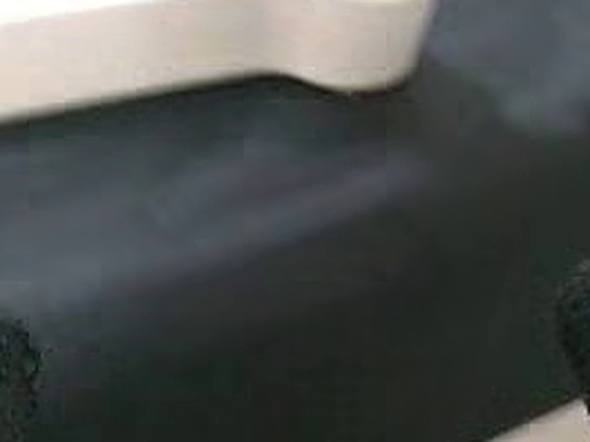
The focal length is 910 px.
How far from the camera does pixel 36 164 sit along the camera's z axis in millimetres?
246

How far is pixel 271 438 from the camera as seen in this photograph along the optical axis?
0.251 metres

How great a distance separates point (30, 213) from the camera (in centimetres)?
23.4

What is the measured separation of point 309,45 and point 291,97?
1.7 centimetres

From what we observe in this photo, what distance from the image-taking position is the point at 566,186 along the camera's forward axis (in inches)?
11.38

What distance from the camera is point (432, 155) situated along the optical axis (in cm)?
27.4

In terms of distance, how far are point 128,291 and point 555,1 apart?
0.217 m

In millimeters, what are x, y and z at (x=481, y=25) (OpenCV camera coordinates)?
(66, -70, 330)

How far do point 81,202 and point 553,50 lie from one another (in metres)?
0.181

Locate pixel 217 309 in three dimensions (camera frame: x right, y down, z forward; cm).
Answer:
(-2.0, 2.3, 23.3)

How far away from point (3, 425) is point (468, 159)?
20.8 cm

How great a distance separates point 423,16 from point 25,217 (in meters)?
0.130

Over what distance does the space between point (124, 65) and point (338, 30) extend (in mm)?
64

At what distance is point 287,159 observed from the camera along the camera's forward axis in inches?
10.32

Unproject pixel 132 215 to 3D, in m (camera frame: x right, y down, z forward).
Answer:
(-0.043, -0.001, 0.239)

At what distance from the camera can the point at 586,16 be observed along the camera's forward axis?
350 mm

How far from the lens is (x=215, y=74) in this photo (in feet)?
0.908

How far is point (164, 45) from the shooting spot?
0.854ft
